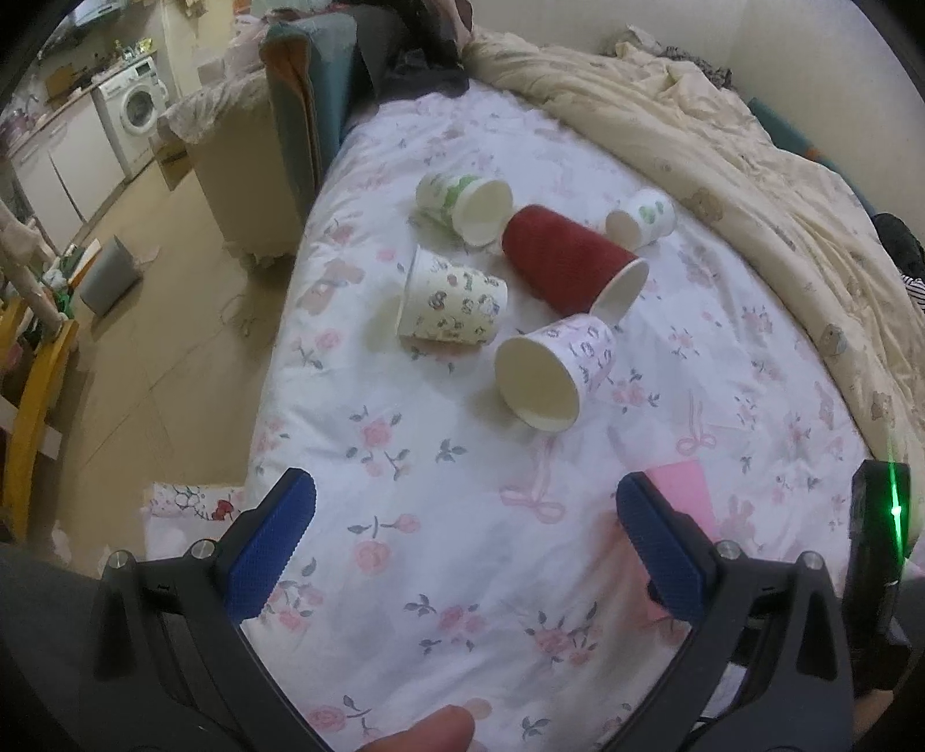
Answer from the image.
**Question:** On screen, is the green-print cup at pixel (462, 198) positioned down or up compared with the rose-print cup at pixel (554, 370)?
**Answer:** Up.

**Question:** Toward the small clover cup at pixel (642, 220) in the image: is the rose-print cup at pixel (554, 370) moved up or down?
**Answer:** Up.

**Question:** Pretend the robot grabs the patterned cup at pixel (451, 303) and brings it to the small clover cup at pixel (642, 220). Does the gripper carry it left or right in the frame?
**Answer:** Right.

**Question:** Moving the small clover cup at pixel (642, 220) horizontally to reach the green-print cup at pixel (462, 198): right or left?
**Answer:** Left.

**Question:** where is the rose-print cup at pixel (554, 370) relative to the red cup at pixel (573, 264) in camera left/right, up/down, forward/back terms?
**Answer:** Left by 31 mm, then down by 84 mm, then back by 52 mm.

